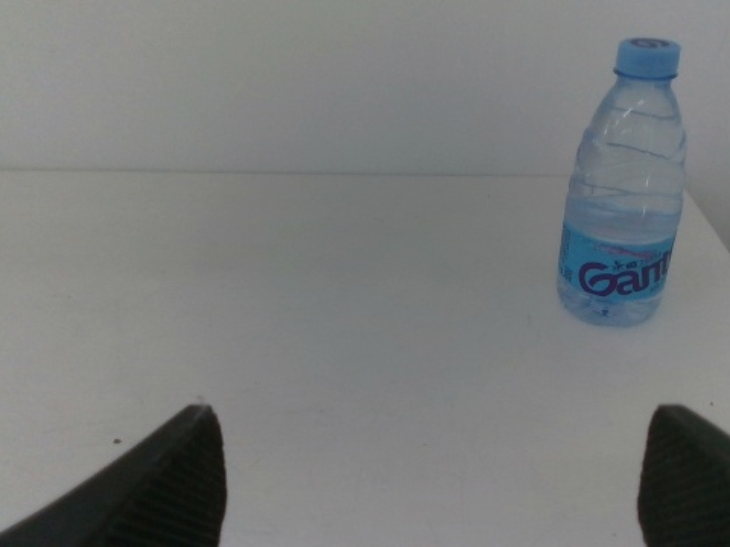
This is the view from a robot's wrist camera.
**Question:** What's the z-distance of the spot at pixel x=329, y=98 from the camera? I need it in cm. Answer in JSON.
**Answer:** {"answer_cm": 60.3}

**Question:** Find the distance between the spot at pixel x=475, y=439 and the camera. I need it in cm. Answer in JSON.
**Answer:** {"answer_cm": 34.6}

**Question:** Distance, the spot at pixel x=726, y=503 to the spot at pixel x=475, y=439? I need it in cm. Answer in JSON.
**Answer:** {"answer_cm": 26.3}

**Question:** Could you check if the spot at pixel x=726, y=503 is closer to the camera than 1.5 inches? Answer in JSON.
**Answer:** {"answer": false}

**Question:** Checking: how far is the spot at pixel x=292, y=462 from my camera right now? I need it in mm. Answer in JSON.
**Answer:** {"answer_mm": 336}

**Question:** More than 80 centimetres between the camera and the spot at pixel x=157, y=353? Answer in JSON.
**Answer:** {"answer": false}

